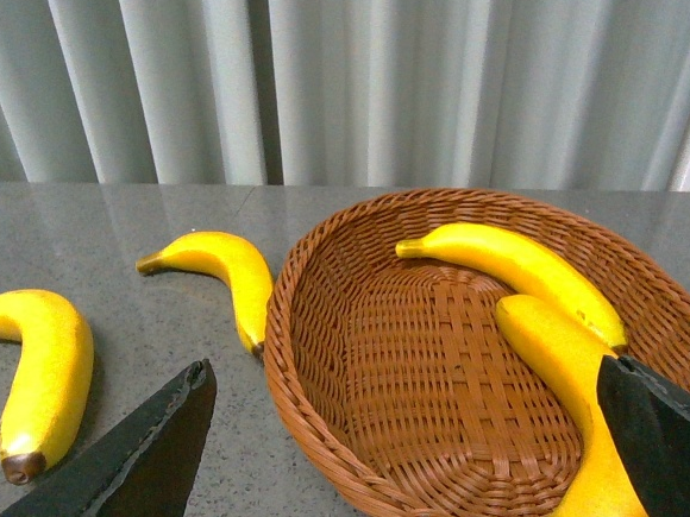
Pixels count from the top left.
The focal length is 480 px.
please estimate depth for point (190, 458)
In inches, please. 3.5
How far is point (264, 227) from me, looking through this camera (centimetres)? 53.3
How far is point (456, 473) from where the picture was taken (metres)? 0.246
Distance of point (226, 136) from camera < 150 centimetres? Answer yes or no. Yes
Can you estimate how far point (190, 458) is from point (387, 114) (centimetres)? 57.4
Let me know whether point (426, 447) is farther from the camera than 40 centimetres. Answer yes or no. No
